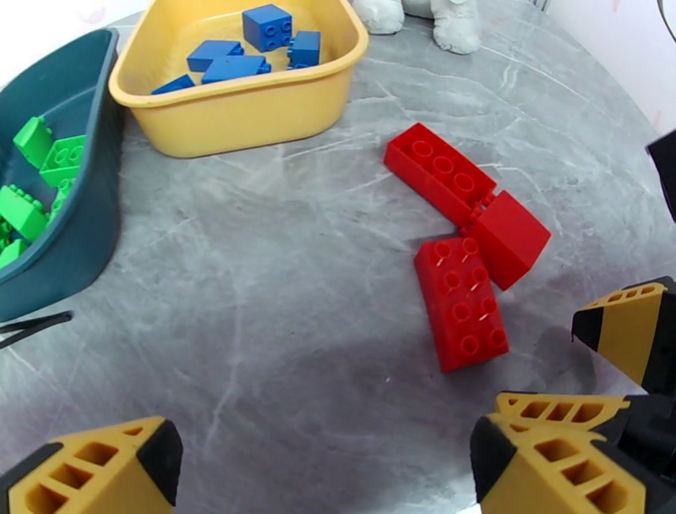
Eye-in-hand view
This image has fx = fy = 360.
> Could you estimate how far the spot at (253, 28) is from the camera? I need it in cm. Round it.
25 cm.
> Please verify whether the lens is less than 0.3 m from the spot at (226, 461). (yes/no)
Yes.
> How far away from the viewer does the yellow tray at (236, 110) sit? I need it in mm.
176 mm.
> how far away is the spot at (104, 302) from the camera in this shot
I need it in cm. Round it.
17 cm.
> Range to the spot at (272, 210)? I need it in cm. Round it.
20 cm.
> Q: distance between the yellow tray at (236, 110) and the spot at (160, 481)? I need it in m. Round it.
0.18 m.
